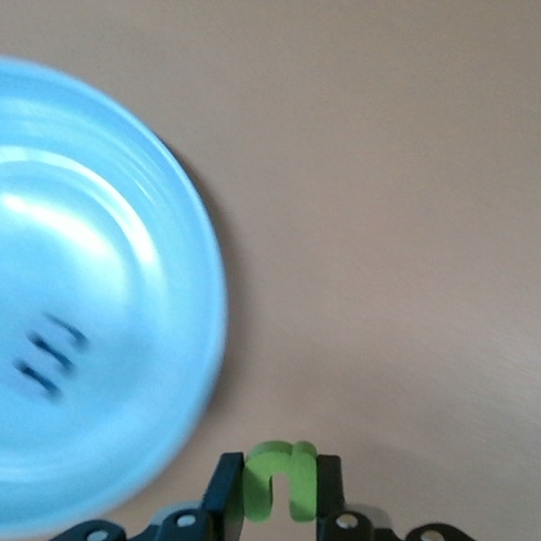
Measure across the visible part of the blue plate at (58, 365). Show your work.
True size ~ 19.0 cm
Opposite edges: (60, 73), (60, 526)
Size in the image = 526 - 73 = 453 px
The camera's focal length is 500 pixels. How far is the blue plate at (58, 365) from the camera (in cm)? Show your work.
Depth = focal length * true size / size in the image = 500 * 19.0 / 453 = 21.0 cm
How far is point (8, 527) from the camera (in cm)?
21.1
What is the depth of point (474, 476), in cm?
24.4
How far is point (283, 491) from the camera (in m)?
0.24
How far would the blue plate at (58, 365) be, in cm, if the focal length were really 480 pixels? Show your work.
Depth = focal length * true size / size in the image = 480 * 19.0 / 453 = 20.1 cm
